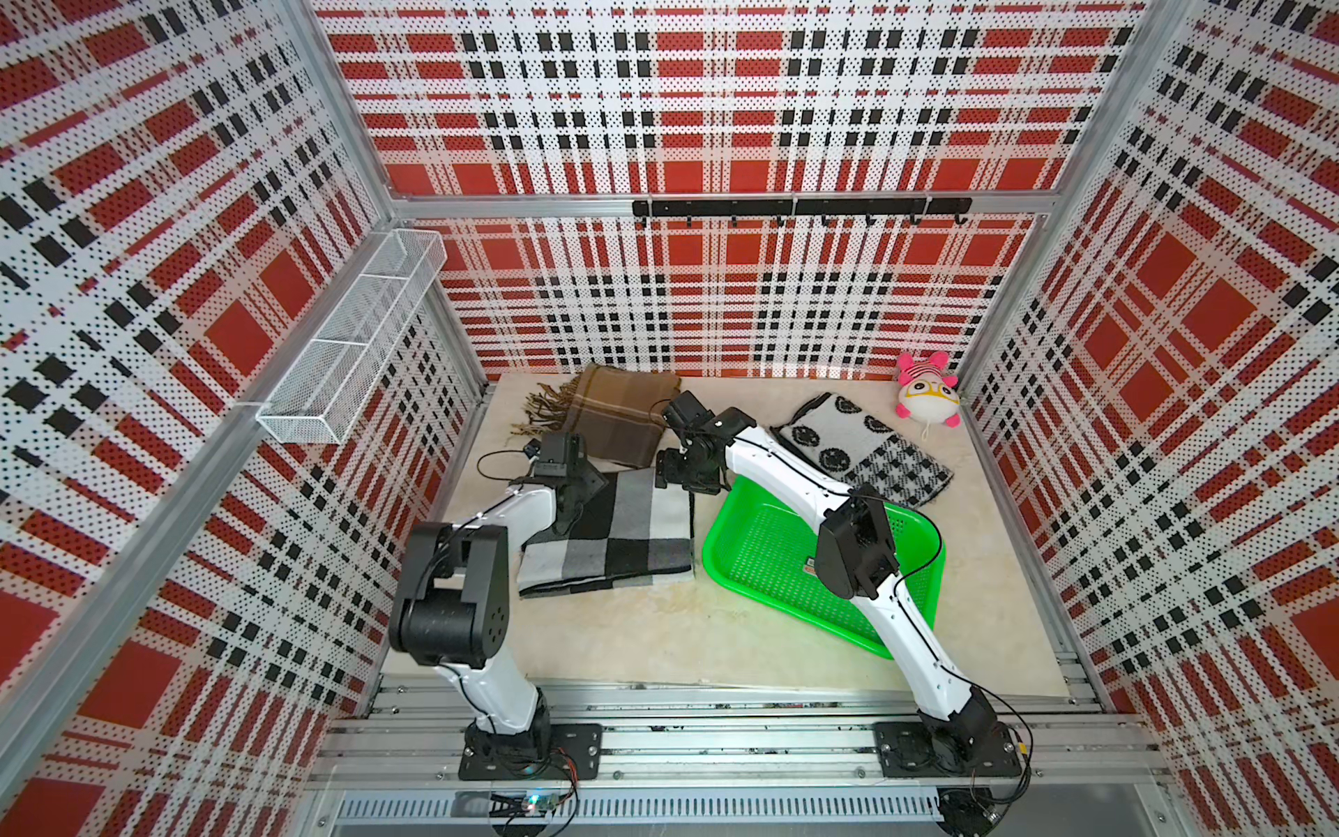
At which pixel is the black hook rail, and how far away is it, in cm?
(734, 210), 89.9 cm
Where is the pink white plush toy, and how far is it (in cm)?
(929, 394), 111.0 cm
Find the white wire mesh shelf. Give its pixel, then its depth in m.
(319, 400), 0.695 m
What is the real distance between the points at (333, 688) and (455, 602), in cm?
49.6
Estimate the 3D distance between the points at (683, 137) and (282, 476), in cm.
78.2
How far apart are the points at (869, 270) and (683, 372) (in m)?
0.486
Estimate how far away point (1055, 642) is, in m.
0.871
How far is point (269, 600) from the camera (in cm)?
67.1
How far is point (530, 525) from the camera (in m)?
0.634
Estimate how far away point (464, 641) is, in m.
0.472
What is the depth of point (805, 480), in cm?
65.8
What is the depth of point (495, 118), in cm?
81.7
